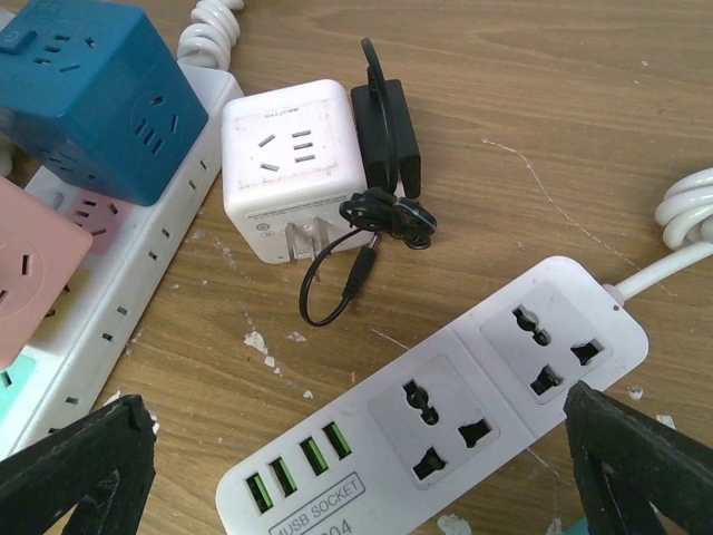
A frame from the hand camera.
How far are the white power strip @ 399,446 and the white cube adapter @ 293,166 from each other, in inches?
approximately 4.3 inches
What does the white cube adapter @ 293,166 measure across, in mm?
approximately 54 millimetres
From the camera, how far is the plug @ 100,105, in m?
approximately 0.163 metres
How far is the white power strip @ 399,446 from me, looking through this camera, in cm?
approximately 14.8 centimetres
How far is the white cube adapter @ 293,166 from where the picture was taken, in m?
approximately 0.168 metres
